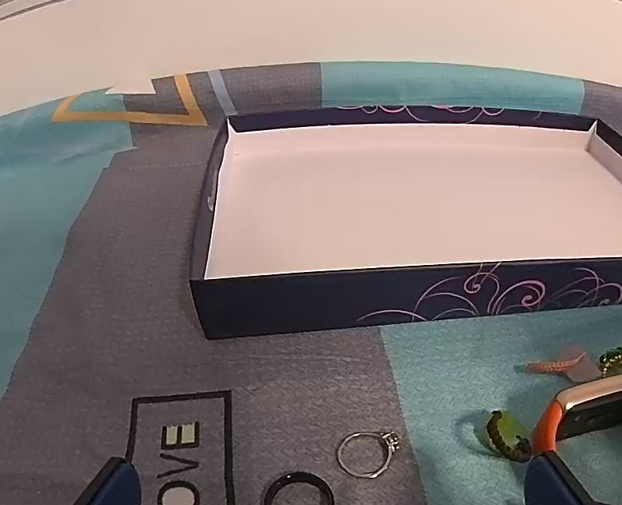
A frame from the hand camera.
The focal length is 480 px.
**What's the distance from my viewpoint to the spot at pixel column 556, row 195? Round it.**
29 centimetres

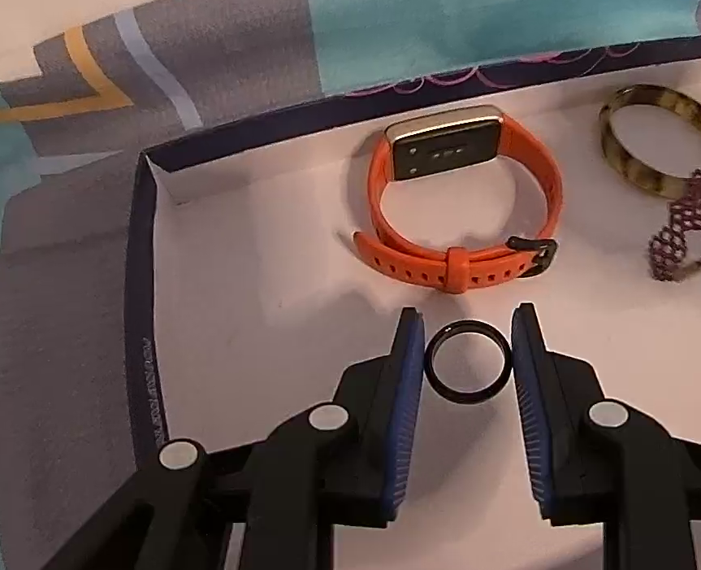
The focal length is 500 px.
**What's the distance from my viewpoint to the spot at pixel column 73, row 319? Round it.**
17 centimetres

